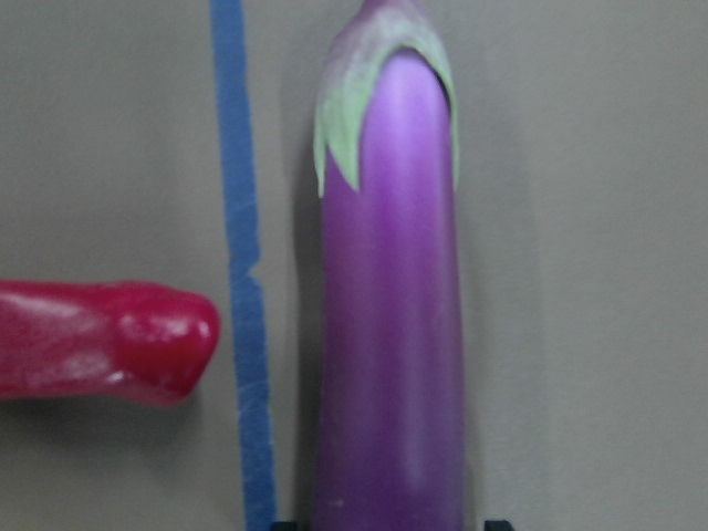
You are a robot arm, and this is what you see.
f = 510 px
Tell me the distance from the viewpoint to pixel (x=160, y=245). Answer: 170 mm
Could you estimate how far pixel (x=298, y=273) is from the camera? Answer: 173 mm
Is it more than 70 mm from the camera to pixel (x=523, y=113)? Return a boolean. Answer: True
Could you estimate how far pixel (x=279, y=240) is from the camera? Answer: 173 mm
I'd like the distance from the camera to pixel (x=566, y=409). Answer: 178 mm
